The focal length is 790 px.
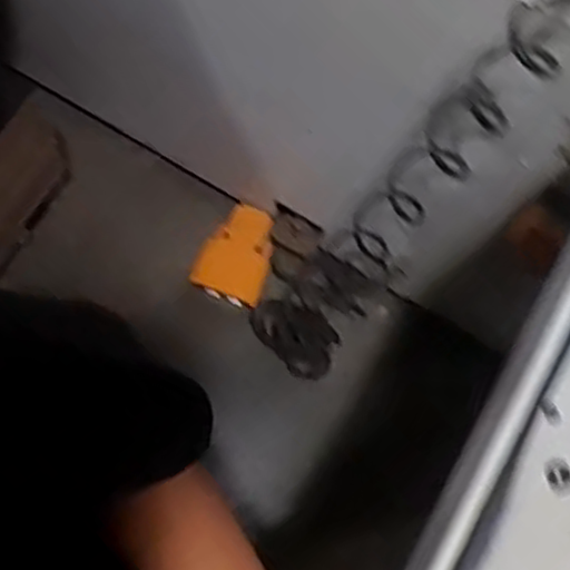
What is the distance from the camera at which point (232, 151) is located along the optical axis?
1.433 m

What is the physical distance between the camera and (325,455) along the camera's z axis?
1.520 m

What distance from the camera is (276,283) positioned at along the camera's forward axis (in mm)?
1551

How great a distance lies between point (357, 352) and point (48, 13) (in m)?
0.794

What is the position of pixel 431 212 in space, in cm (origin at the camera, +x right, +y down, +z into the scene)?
(21.4, -10.7, 116.6)

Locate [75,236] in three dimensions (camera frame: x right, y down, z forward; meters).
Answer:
(-0.439, -0.101, 1.630)

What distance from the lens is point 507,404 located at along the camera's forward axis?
2.046ft

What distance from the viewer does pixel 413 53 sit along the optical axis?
1.091 meters

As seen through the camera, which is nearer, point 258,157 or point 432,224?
point 432,224

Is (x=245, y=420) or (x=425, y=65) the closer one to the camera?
(x=425, y=65)

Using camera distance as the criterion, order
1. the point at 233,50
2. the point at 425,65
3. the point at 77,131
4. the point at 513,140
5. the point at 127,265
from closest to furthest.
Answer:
the point at 513,140 < the point at 425,65 < the point at 233,50 < the point at 77,131 < the point at 127,265

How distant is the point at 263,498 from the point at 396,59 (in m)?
0.870

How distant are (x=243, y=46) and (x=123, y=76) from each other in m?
0.230

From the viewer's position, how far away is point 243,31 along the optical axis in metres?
1.211

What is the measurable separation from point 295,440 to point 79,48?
81.4 cm

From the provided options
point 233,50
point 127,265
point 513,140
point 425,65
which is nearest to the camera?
point 513,140

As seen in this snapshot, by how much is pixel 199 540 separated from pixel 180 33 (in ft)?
3.149

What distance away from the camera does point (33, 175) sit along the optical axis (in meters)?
1.267

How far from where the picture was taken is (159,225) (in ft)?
5.498

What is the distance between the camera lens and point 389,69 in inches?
44.34

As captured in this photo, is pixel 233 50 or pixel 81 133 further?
pixel 81 133

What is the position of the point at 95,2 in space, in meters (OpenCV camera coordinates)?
(-0.287, -0.426, 1.177)

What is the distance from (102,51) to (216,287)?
0.452m
